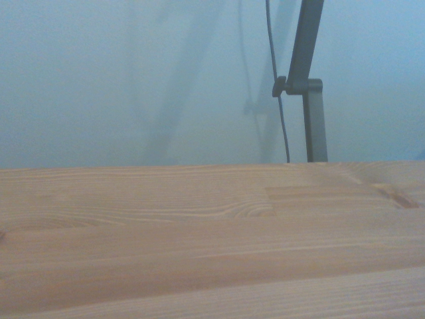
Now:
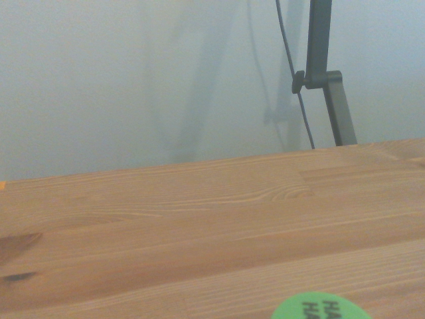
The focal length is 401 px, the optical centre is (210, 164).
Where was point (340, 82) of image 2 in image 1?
[320, 91]
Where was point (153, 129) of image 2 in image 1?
[130, 107]
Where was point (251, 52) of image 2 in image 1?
[238, 43]
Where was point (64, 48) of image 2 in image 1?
[44, 18]
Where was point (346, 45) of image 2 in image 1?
[334, 47]
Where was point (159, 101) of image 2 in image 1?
[139, 81]
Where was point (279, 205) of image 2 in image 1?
[241, 223]
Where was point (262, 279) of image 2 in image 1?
[213, 302]
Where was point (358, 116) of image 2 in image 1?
[335, 116]
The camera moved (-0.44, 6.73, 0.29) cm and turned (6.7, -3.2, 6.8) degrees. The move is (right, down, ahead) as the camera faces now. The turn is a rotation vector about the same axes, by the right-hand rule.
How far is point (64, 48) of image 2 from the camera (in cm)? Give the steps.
Same point in image 1: (44, 18)
Lens distortion: small
Corrected for the turn = (44, 18) rotated by (-6.7, 3.2, -6.8) degrees = (62, 90)
Shift in y = 90 - 48 = 42 px
Pixels from centre = 90 - 164 = -74 px
Depth = (focal length * move down - pixels from centre * move ahead) / shift = (401 * 6.73 - (-74) * 0.29) / 42 = (2698.73 - (-21.46)) / 42 = 2720.19 / 42 = 64.8 cm
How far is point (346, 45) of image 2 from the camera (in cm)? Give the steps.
Same point in image 1: (334, 47)
Lens distortion: small
Corrected for the turn = (334, 47) rotated by (-6.7, 3.2, -6.8) degrees = (343, 80)
Shift in y = 80 - 45 = 35 px
Pixels from centre = 80 - 164 = -84 px
Depth = (focal length * move down - pixels from centre * move ahead) / shift = (401 * 6.73 - (-84) * 0.29) / 35 = (2698.73 - (-24.36)) / 35 = 2723.09 / 35 = 77.8 cm
